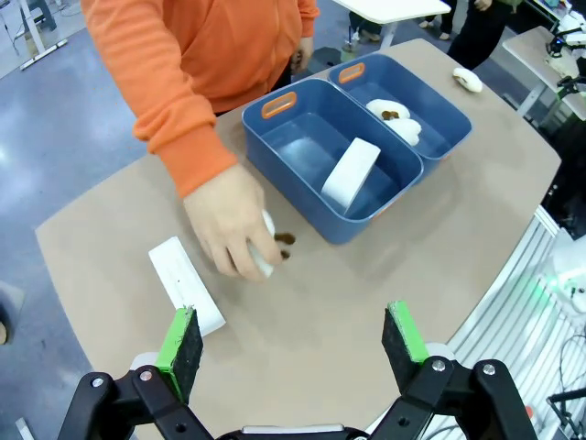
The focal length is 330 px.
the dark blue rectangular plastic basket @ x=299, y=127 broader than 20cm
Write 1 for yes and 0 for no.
1
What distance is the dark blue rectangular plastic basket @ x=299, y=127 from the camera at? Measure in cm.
Around 64.1cm.
